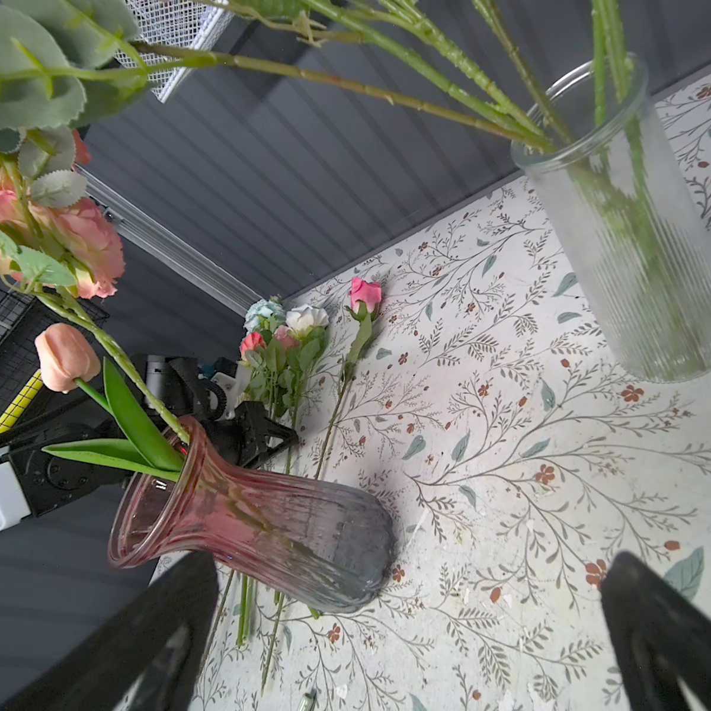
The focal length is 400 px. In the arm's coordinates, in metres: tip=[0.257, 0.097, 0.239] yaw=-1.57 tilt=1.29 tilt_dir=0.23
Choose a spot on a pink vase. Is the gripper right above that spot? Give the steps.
Pink vase: at (298, 531)
Spot straight below the gripper: (656, 668)
Offset right in the image ≈ -0.208 m
Offset up in the image ≈ 0.088 m
Image right, in the arm's axes = (cos(yaw), sin(yaw)) = (cos(-1.57), sin(-1.57)) = (0.001, -1.000)
Image up, in the arm's axes = (-sin(yaw), cos(yaw)) = (1.000, 0.001)
Move = offset right × image right + offset up × image up = -0.208 × (0.001, -1.000) + 0.088 × (1.000, 0.001) = (0.088, 0.208) m
Goal = tip + move = (0.257, 0.097) + (0.088, 0.208) = (0.345, 0.305) m
Length of the move = √(0.088² + 0.208²) = 0.226 m
Lined up (within 0.02 m)? 0.226 ≥ 0.02, so no
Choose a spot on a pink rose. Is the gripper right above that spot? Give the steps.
Pink rose: at (70, 361)
Spot straight below the gripper: (656, 668)
Offset right in the image ≈ -0.253 m
Offset up in the image ≈ 0.156 m
Image right, in the arm's axes = (cos(yaw), sin(yaw)) = (cos(-1.57), sin(-1.57)) = (0.001, -1.000)
Image up, in the arm's axes = (-sin(yaw), cos(yaw)) = (1.000, 0.001)
Move = offset right × image right + offset up × image up = -0.253 × (0.001, -1.000) + 0.156 × (1.000, 0.001) = (0.156, 0.253) m
Goal = tip + move = (0.257, 0.097) + (0.156, 0.253) = (0.413, 0.350) m
Length of the move = √(0.156² + 0.253²) = 0.297 m
Lined up (within 0.02 m)? 0.297 ≥ 0.02, so no
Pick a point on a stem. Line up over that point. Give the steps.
Stem: at (559, 127)
Spot straight below the gripper: (656, 668)
Offset right in the image ≈ 0.078 m (measured parallel to the ground, though from here the point appears left of the landing spot)
Offset up in the image ≈ 0.202 m
Image right, in the arm's axes = (cos(yaw), sin(yaw)) = (cos(-1.57), sin(-1.57)) = (0.001, -1.000)
Image up, in the arm's axes = (-sin(yaw), cos(yaw)) = (1.000, 0.001)
Move = offset right × image right + offset up × image up = 0.078 × (0.001, -1.000) + 0.202 × (1.000, 0.001) = (0.202, -0.078) m
Goal = tip + move = (0.257, 0.097) + (0.202, -0.078) = (0.459, 0.019) m
Length of the move = √(0.202² + (-0.078)²) = 0.217 m
Lined up already (within 0.02 m)? 0.217 ≥ 0.02, so no
